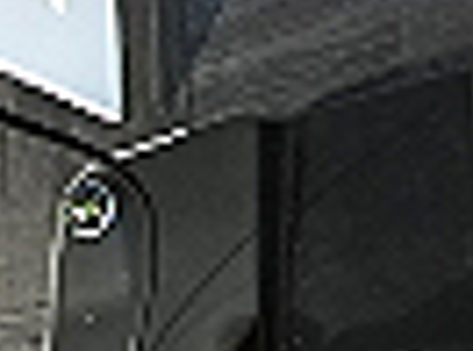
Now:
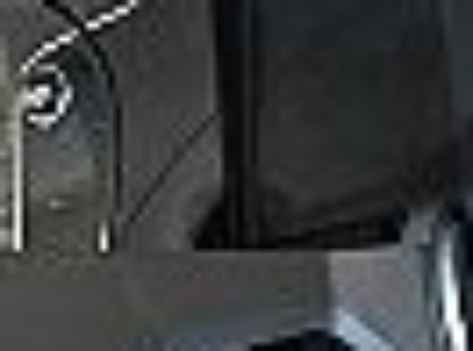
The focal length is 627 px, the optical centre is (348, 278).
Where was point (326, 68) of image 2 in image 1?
[364, 206]
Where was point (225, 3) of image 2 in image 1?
[270, 138]
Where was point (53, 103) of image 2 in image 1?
[97, 219]
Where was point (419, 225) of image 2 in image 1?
out of view
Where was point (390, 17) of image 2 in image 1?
[429, 165]
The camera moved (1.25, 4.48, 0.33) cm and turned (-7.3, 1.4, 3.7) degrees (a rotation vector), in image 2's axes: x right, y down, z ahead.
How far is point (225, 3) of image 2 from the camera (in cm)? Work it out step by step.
Match in image 1: (270, 138)
Lens distortion: small
Without the rotation = (270, 138) rotated by (7.3, -1.4, -3.7) degrees = (239, 57)
Shift in y = 57 − 3 = 54 px
Pixels from centre = 57 − 278 = -221 px
Depth = (focal length × move down − pixels from centre × move ahead) / shift = (627 × 4.48 − (-221) × 0.33) / 54 = (2808.96 − (-72.93)) / 54 = 2881.89 / 54 = 53.4 cm
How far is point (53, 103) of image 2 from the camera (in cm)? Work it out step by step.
Match in image 1: (97, 219)
Lens distortion: small
Without the rotation = (97, 219) rotated by (7.3, -1.4, -3.7) degrees = (68, 153)
Shift in y = 153 − 103 = 50 px
Pixels from centre = 153 − 278 = -125 px
Depth = (focal length × move down − pixels from centre × move ahead) / shift = (627 × 4.48 − (-125) × 0.33) / 50 = (2808.96 − (-41.25)) / 50 = 2850.21 / 50 = 57.0 cm
